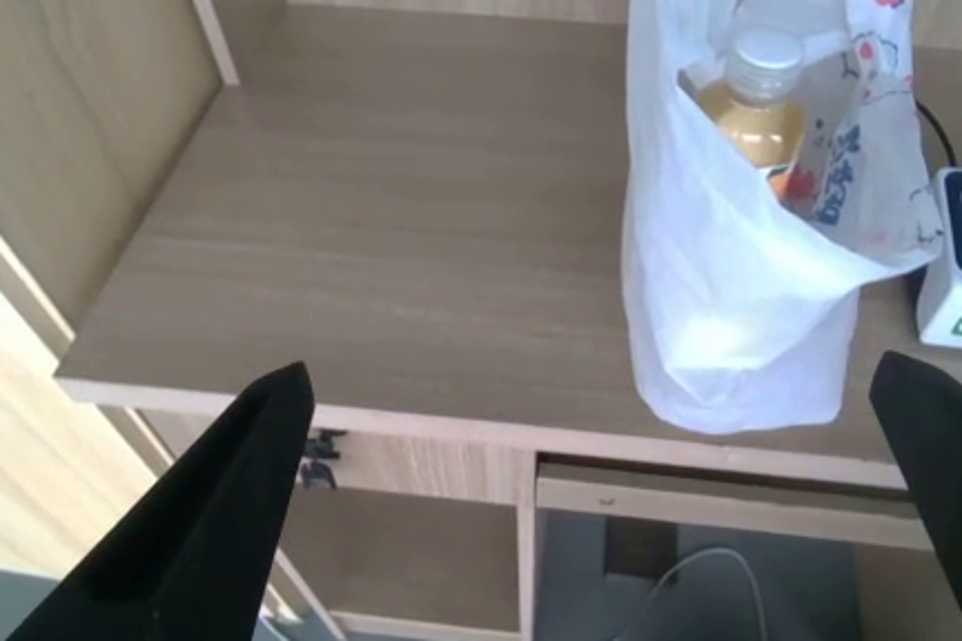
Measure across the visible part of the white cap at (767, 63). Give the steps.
True span ≈ 3.8 cm
Endpoints: (724, 63), (802, 63)
Span in the image = 802 - 724 = 78 px
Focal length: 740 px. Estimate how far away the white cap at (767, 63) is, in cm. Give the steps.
Distance = focal length * true span / span in the image = 740 * 3.8 / 78 = 36.1 cm
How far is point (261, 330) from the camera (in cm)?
48.3
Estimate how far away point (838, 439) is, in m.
0.442
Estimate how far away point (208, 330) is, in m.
0.482
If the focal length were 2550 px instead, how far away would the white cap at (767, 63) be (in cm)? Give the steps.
Distance = focal length * true span / span in the image = 2550 * 3.8 / 78 = 124.2 cm
